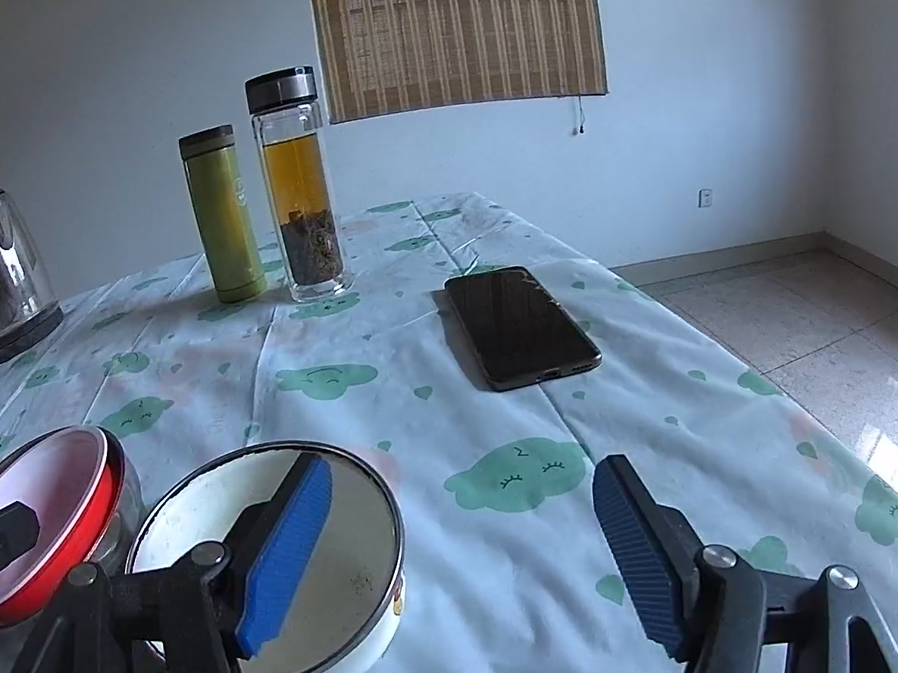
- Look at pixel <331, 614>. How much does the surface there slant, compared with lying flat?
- Around 2 deg.
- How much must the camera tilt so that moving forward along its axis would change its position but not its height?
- Around 29 deg.
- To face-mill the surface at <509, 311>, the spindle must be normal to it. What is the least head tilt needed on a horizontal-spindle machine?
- Around 88 deg.
